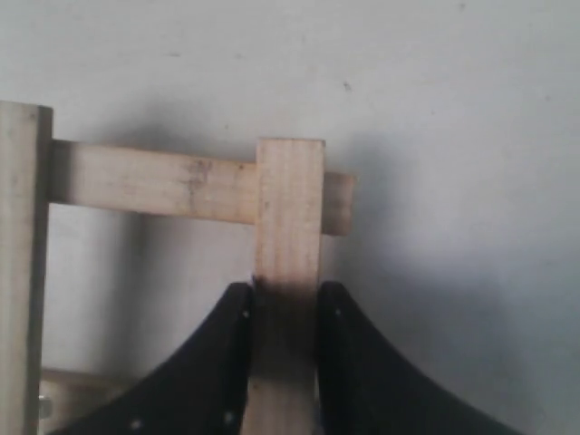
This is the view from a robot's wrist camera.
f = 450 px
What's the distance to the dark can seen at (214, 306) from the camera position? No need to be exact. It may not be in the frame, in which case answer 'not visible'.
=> not visible
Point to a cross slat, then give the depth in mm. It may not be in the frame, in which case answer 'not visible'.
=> (154, 186), 113 mm
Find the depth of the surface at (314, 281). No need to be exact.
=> 107 mm
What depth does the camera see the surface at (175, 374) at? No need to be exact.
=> 72 mm
